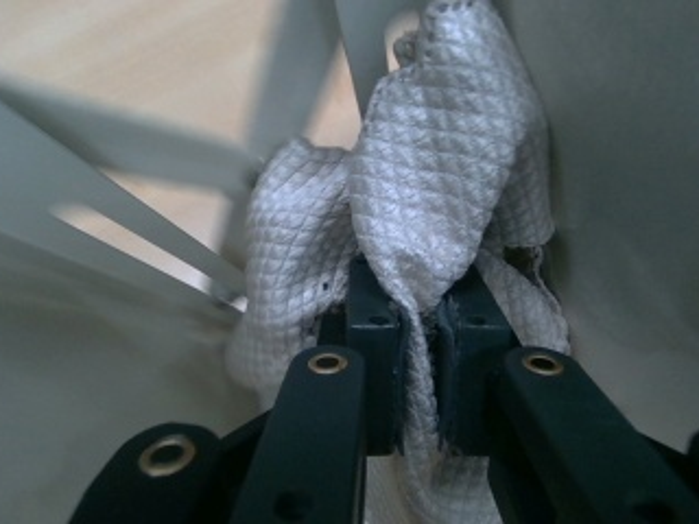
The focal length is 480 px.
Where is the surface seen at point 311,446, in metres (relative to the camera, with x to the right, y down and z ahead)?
(-0.005, 0.022, 0.056)

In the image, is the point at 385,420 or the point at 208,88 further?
the point at 208,88

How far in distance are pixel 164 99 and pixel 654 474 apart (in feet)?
0.790

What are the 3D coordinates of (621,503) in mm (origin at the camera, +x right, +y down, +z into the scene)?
(28, 24, 47)

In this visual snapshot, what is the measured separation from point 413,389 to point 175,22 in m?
0.236

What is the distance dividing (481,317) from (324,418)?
35 mm

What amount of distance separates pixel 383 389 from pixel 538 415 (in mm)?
28

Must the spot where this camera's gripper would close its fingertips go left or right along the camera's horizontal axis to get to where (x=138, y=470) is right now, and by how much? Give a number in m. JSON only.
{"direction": "left", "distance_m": 0.037}

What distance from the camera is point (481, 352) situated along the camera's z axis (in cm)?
7.9

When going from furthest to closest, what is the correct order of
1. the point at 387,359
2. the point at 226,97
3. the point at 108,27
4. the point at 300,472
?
the point at 108,27
the point at 226,97
the point at 387,359
the point at 300,472

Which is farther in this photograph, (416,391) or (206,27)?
(206,27)

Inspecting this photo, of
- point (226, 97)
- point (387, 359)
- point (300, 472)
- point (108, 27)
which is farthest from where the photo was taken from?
point (108, 27)

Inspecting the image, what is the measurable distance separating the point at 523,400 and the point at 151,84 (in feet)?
0.772

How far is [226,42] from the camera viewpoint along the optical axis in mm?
235

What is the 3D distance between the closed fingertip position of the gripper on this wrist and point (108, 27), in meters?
0.234

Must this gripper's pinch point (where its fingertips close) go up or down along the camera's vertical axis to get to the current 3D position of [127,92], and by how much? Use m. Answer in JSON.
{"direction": "up", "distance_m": 0.091}

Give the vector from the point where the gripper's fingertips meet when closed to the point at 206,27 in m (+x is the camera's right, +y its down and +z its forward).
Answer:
(-0.084, -0.126, 0.126)

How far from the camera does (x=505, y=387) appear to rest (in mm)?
69

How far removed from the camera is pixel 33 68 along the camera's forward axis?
0.249 m

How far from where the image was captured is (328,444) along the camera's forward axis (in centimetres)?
5.7

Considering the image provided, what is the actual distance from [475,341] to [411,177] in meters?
0.033

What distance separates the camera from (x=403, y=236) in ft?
0.296

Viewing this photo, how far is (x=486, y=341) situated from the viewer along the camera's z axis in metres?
0.079

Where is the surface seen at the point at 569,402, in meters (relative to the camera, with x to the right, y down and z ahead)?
(0.029, 0.019, 0.062)

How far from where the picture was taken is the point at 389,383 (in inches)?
3.19

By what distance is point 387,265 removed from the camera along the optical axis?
9.0cm

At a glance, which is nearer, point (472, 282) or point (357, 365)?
point (357, 365)
